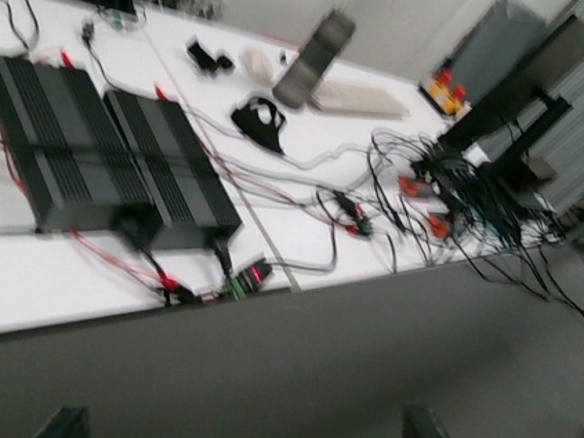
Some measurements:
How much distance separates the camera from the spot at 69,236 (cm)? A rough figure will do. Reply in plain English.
The depth is 59 cm.
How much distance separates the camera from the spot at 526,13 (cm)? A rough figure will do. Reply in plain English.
The depth is 248 cm.
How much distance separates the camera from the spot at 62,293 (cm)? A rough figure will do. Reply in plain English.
The depth is 54 cm.
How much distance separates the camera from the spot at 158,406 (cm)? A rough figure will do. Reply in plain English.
The depth is 51 cm.
